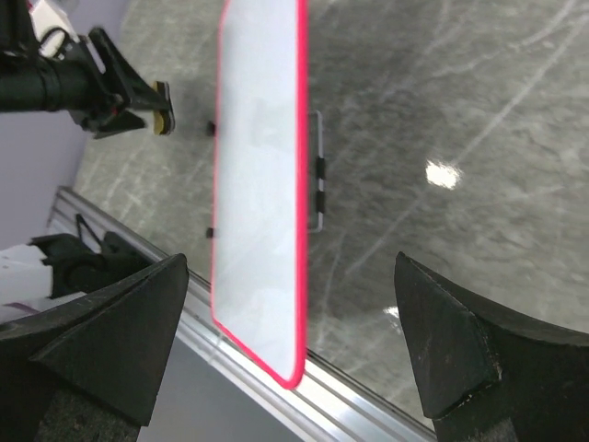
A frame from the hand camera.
Prompt: What's the range from the camera to the spot at (x=444, y=314)? Roughly is fine.
Response: I'd say 10 cm.

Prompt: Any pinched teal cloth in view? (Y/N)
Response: N

Prompt: Along the camera's viewing axis, how much farther is the spot at (x=231, y=377) than the spot at (x=410, y=78)? Roughly is fine.
Response: Estimated 9 cm.

Prompt: For the log: distance between the whiteboard at (x=258, y=184) and the spot at (x=328, y=52)? Roughly is fine.
Response: Somewhere around 25 cm.

